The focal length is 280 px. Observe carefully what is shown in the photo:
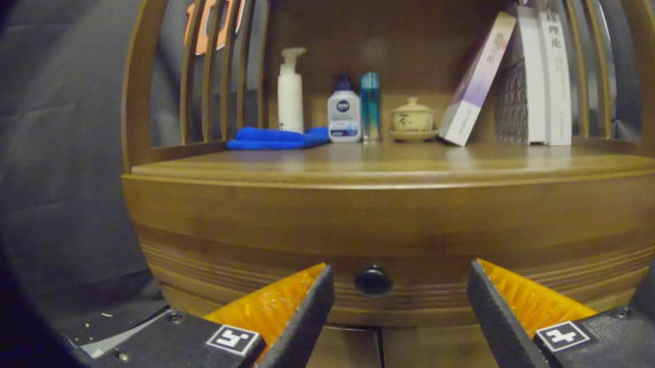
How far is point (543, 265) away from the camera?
170mm

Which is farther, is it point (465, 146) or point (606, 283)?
point (465, 146)

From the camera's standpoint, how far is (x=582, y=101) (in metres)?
0.24

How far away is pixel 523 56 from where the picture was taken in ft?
0.93

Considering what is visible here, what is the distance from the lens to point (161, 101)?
1009 millimetres

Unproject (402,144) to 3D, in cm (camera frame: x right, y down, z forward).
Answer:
(11.8, -7.1, 43.2)

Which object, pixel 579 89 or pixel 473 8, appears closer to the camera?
pixel 579 89

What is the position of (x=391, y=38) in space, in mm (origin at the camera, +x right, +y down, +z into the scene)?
(112, -325, 476)

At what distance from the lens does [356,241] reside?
0.21 m

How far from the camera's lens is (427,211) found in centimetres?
18.6

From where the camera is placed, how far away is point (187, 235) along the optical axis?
0.25m

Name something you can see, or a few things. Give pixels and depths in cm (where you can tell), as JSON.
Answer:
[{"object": "tabletop", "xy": [396, 161]}, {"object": "drawer", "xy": [266, 246], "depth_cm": 22.6}, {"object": "lidded cup", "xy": [411, 117], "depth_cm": 43.3}, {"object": "small white bottle", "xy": [343, 110], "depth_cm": 50.0}, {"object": "cabinet", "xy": [396, 221], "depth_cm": 19.4}, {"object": "blue cloth", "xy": [276, 138], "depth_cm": 43.6}]

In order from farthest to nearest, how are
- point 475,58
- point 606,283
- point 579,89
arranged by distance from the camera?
point 475,58
point 579,89
point 606,283

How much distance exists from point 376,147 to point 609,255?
33.8cm

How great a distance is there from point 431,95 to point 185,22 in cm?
112.5

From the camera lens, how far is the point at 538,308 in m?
0.08

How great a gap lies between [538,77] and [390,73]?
28.1 centimetres

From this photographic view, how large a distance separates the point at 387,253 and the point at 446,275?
50 millimetres
